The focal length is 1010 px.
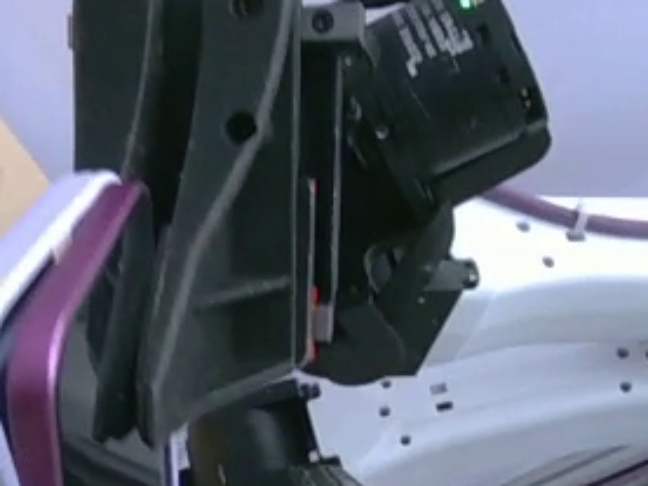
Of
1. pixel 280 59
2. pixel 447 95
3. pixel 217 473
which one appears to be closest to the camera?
pixel 280 59

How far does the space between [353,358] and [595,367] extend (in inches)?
6.84

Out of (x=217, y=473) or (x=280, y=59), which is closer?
(x=280, y=59)

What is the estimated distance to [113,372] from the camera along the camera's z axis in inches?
7.66

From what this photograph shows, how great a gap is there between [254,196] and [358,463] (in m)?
0.30

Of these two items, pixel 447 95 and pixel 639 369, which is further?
pixel 639 369

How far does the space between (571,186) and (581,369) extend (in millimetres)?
281

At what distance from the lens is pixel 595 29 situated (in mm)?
728

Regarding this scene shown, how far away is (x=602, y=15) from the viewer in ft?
2.38

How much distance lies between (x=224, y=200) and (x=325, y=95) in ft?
0.20

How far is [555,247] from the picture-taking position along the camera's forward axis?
426 millimetres

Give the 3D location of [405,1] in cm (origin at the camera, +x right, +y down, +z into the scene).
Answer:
(2.5, -8.1, 35.6)

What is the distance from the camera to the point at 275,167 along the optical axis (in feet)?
0.79

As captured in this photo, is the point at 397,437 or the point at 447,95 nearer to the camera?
the point at 447,95

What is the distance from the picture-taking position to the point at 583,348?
51.2 cm

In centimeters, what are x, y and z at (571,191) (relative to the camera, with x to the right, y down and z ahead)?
(17.3, -3.5, 77.2)

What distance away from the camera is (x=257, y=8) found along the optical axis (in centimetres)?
24.5

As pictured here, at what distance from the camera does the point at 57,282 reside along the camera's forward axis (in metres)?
0.16

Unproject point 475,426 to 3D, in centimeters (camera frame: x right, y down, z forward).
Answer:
(7.2, 9.0, 50.9)

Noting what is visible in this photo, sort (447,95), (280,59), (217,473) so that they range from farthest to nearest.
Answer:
1. (217,473)
2. (447,95)
3. (280,59)

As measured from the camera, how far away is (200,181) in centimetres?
22.5

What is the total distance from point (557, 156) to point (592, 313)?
34.0cm

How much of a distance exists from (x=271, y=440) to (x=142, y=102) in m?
0.29
